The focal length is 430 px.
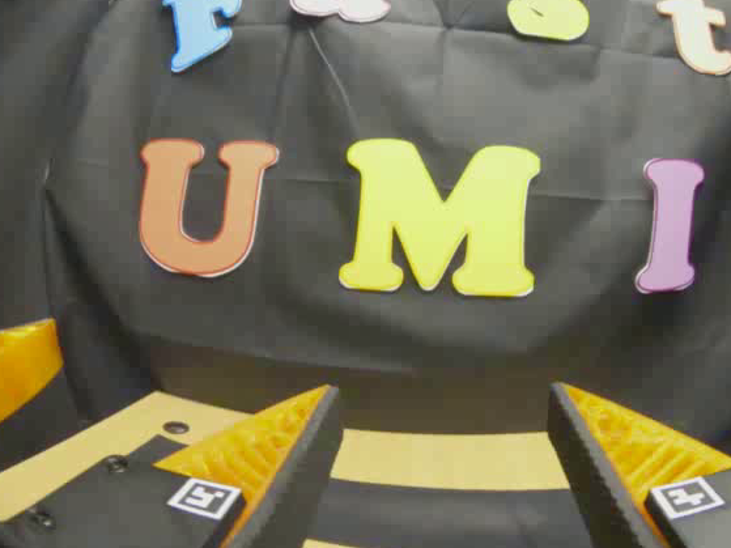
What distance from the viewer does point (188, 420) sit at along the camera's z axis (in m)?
0.850

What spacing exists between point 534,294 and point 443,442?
0.390m

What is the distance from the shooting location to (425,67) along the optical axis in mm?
818

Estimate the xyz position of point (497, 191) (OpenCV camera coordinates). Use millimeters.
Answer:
(260, -184, 788)

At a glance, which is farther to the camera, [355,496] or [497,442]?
[497,442]

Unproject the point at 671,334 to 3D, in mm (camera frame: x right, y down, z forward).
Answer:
(645, 174, 728)

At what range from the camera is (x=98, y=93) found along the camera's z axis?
78.2 cm

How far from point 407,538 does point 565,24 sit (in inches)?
49.23

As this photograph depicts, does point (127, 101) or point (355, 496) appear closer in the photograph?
point (355, 496)

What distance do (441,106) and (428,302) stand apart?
46.6cm

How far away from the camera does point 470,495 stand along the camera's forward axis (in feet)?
1.921

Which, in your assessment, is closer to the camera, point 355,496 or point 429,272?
point 355,496

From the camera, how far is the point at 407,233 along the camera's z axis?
81.9cm

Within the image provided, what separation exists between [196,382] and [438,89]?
0.936 metres

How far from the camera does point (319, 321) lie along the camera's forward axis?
853mm

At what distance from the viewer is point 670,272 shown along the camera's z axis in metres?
0.723

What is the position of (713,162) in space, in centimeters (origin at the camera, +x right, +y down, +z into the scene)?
(81.4, -27.7, 71.0)

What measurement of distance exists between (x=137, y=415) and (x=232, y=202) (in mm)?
607

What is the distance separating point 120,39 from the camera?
2.542 ft

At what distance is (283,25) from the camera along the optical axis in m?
0.852

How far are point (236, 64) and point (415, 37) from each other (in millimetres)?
433
